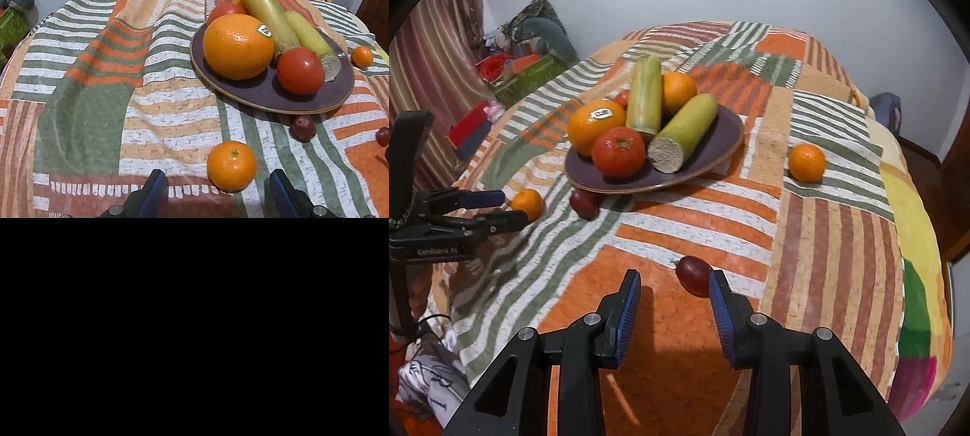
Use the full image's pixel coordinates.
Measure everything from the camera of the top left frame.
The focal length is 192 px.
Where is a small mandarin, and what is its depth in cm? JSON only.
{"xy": [231, 166], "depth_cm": 11.8}
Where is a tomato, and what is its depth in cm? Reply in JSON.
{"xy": [300, 71], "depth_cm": 14.4}
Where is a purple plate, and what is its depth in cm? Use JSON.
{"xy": [249, 97], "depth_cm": 15.9}
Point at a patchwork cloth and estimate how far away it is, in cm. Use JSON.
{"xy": [93, 97], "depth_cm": 15.9}
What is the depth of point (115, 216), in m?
0.067
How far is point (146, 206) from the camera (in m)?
0.080
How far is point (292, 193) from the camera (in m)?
0.088
